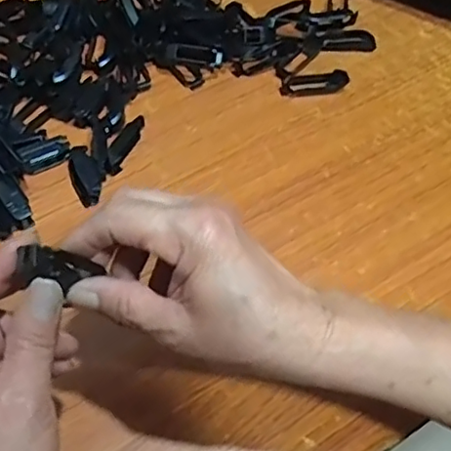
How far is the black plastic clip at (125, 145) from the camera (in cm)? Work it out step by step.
Endpoints: (141, 115), (106, 172)
Actual span ~ 5.4 cm
Apparent span = sqrt((141 - 106)**2 + (172 - 115)**2) = 67 px
Focal length ~ 600 px
Depth = focal length * actual span / apparent span = 600 * 5.4 / 67 = 48.4 cm
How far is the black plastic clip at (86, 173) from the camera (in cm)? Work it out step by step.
Endpoints: (72, 148), (98, 202)
Actual span ~ 4.7 cm
Apparent span = sqrt((98 - 72)**2 + (202 - 148)**2) = 60 px
Depth = focal length * actual span / apparent span = 600 * 4.7 / 60 = 47.0 cm
